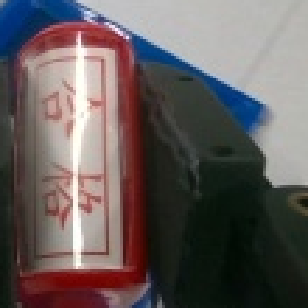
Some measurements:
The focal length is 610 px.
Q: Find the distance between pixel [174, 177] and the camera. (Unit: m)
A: Roughly 0.092 m.
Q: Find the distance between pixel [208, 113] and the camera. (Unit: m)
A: Roughly 0.099 m.
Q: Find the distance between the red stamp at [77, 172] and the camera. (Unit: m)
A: Roughly 0.101 m.
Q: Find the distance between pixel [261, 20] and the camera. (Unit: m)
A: Roughly 0.223 m.
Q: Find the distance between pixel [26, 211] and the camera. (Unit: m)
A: Roughly 0.099 m.
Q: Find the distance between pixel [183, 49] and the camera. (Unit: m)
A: Roughly 0.209 m.
